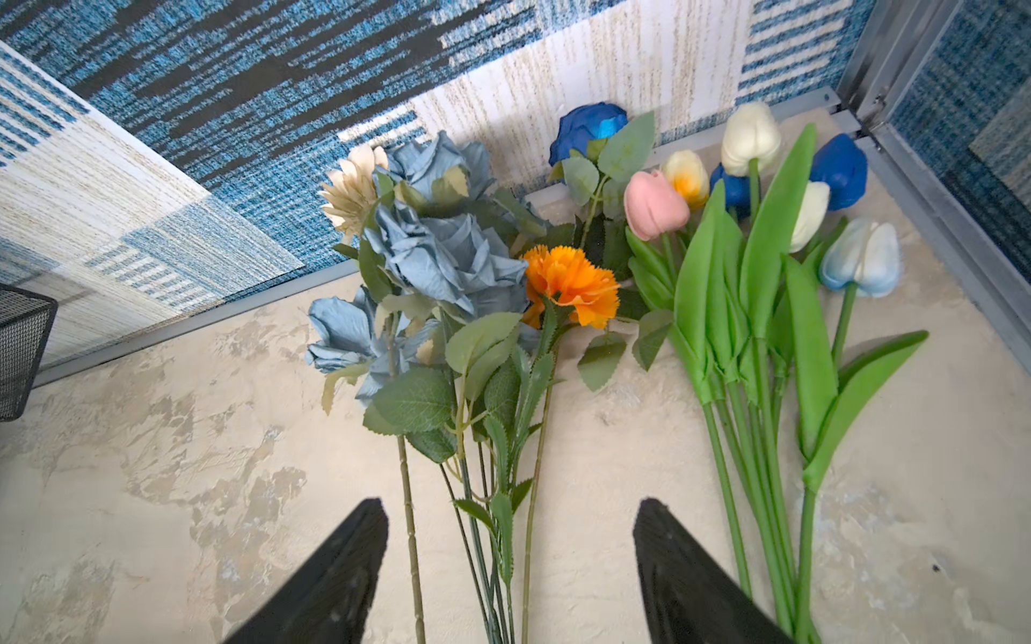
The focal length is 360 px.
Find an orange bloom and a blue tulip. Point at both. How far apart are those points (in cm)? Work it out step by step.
Orange bloom: pixel (564, 278), depth ~ 21.6 cm
Blue tulip: pixel (839, 162), depth ~ 22.9 cm
Difference in the image plane ~ 19.0 cm
Depth difference = 22.9 - 21.6 = 1.3 cm
Total distance = sqrt(difference in the image plane**2 + depth difference**2) = sqrt(19.0**2 + 1.3**2) = 19.0 cm
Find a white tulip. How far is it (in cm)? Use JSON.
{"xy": [749, 137], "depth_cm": 22.5}
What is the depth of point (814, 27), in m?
0.267
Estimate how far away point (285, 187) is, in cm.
33.9
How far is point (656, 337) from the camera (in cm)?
21.6
